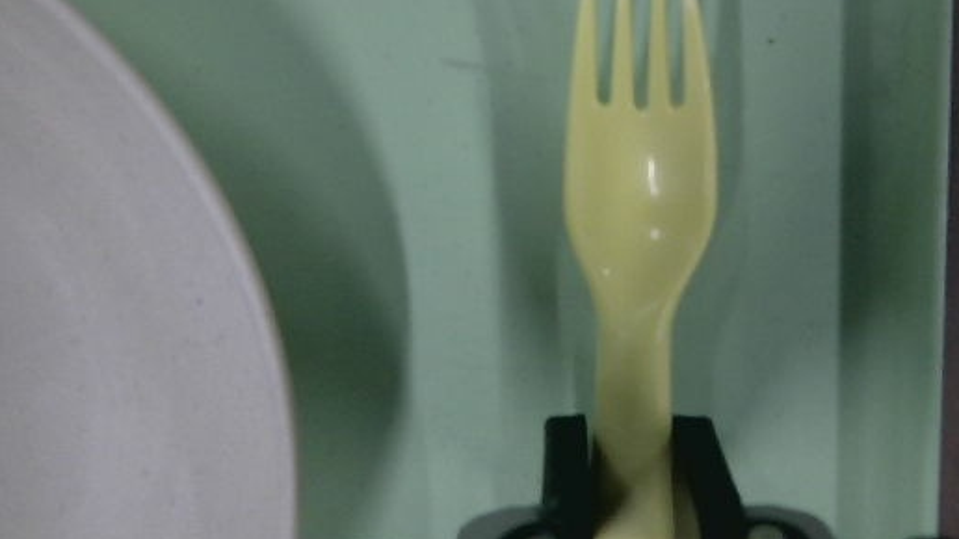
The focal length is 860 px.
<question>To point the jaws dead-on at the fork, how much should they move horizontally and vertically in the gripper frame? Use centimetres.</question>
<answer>right: 0.1, up: 6.0</answer>
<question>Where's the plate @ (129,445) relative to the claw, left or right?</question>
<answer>left</answer>
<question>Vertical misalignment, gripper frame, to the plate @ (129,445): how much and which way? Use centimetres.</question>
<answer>up: 0.7</answer>
